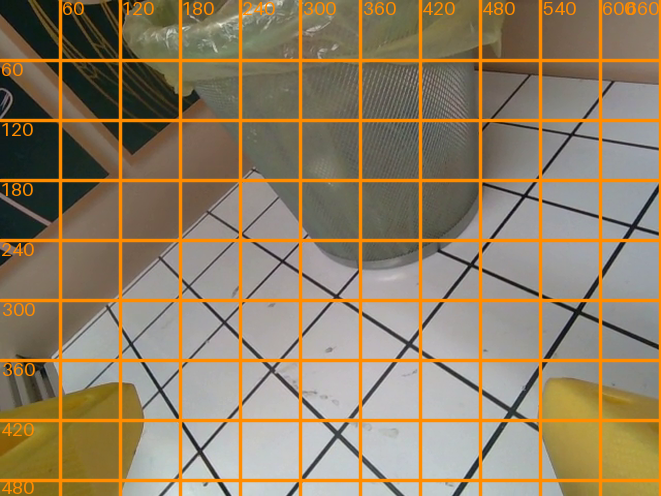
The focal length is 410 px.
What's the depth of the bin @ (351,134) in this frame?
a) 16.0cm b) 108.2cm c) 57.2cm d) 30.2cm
d
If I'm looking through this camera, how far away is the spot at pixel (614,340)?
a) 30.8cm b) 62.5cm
a
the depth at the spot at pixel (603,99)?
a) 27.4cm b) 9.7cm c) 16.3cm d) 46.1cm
d
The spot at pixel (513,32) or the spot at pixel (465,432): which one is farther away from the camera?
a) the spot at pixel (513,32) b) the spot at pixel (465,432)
a
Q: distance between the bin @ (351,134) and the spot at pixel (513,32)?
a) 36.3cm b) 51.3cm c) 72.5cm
a
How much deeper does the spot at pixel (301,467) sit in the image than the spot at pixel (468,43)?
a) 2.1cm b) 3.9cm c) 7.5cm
c
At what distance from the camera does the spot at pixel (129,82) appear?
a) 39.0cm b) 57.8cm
b
